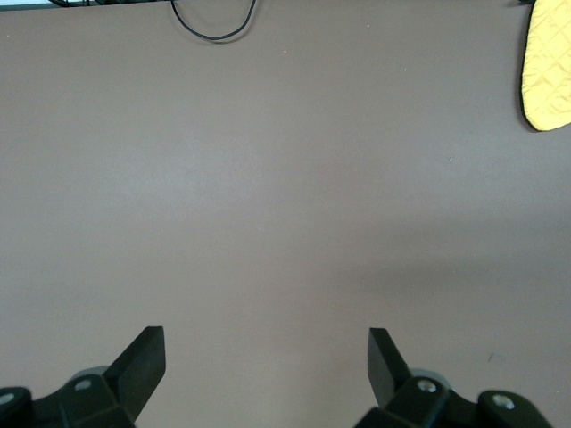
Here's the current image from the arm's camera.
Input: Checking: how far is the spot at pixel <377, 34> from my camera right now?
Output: ~619 millimeters
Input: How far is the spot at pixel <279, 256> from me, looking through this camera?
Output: ~645 millimeters
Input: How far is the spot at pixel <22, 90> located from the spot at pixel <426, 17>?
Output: ~757 millimeters
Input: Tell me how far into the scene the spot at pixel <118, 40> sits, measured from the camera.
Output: ~635 millimeters
